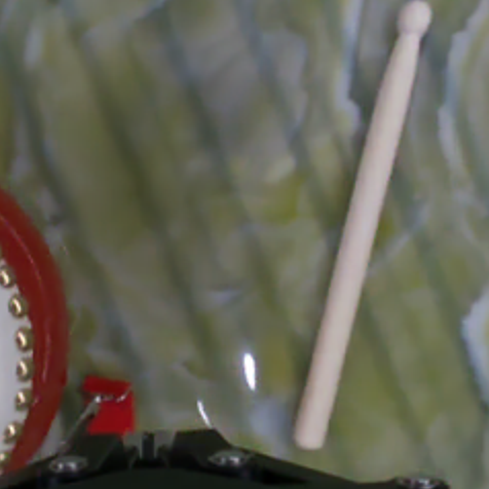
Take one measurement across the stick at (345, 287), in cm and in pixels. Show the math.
Actual size: about 22.7 cm
Opposite edges: (305, 449), (417, 1)
Apparent size = sqrt((417 - 305)^2 + (449 - 1)^2) = 462 px
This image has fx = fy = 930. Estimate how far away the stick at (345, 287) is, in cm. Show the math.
Distance = focal length * actual size / apparent size = 930 * 22.7 / 462 = 45.7 cm
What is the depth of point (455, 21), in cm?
46.1
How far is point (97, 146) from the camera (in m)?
0.47
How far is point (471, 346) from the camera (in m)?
0.47
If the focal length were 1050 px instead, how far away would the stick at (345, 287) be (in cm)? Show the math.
Distance = focal length * actual size / apparent size = 1050 * 22.7 / 462 = 51.6 cm
